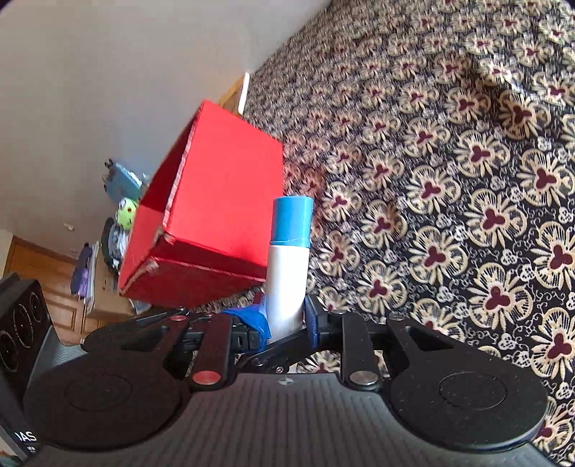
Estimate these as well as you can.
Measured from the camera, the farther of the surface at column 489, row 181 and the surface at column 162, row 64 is the surface at column 162, row 64.
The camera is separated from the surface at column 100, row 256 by 1125 mm.
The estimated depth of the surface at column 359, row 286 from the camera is 204 mm.
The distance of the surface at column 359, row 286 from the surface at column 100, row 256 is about 1368 mm.
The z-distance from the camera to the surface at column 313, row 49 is 404 mm.
